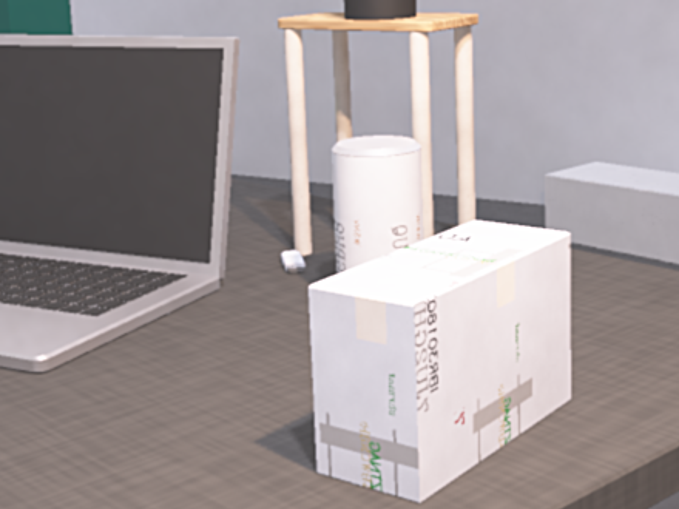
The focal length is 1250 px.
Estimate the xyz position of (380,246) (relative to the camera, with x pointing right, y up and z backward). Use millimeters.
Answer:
(30, 6, -904)

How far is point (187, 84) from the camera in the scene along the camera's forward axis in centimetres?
100.0

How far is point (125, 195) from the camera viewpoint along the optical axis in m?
1.032

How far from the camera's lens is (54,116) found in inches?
41.99

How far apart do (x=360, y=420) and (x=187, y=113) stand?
1.436ft

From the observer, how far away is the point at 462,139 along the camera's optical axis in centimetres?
104.0

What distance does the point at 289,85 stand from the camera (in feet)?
3.453

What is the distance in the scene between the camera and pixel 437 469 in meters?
0.631

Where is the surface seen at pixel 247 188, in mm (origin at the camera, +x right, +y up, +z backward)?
(-101, 72, -1371)

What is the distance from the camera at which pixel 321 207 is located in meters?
1.267

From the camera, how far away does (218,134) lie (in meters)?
0.988

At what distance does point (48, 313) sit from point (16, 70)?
27.7 cm

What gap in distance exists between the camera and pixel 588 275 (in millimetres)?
992

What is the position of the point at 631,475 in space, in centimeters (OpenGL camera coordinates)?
(15.2, -11.4, -65.1)

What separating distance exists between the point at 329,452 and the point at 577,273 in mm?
407
